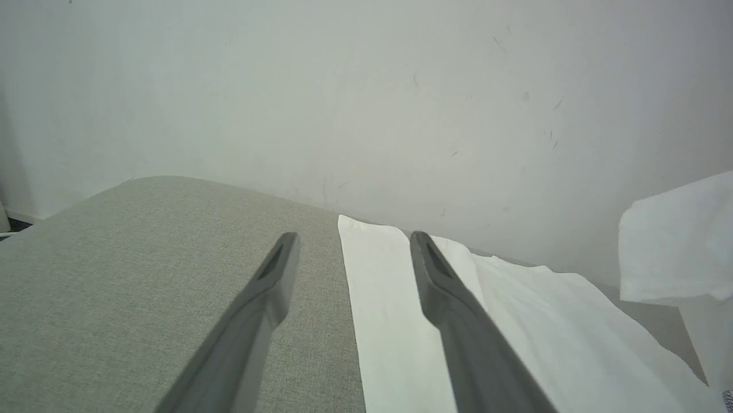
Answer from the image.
Operator: Which is the more faraway one, the surface at column 251, row 106 or the garment @ column 515, row 320? Reply in plain English.
Robot: The surface at column 251, row 106.
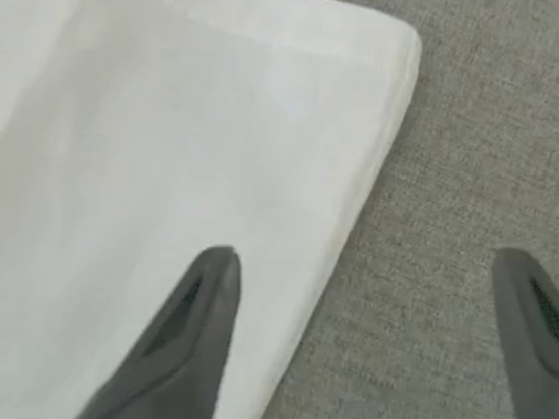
Operator: Which is the more faraway one, the surface at column 198, row 308 or the surface at column 395, row 224? Reply in plain English.
Robot: The surface at column 395, row 224.
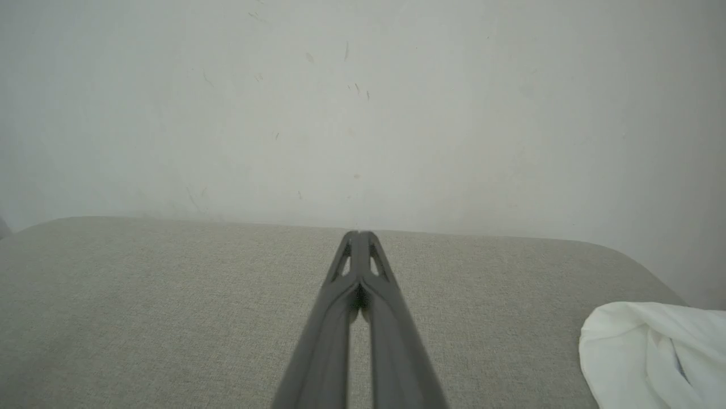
Operator: Which is the more faraway one, the garment @ column 646, row 351 or the surface at column 588, row 79? Reply in plain English.
Robot: The surface at column 588, row 79.
